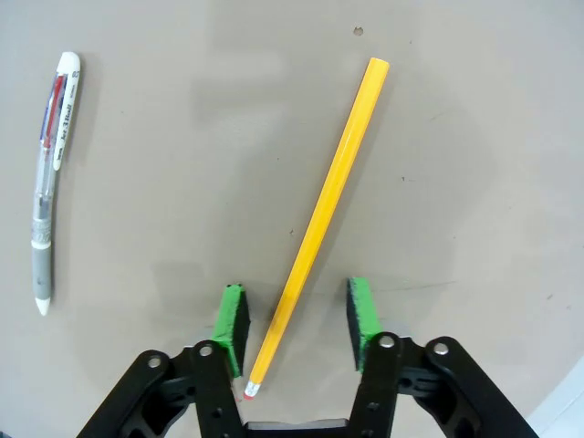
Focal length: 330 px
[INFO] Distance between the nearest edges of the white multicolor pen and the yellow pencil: 4 in
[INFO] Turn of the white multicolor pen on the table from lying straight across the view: 65°
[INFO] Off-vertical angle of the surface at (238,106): 90°
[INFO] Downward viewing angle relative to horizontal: 66°
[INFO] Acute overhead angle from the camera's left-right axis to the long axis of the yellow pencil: 72°
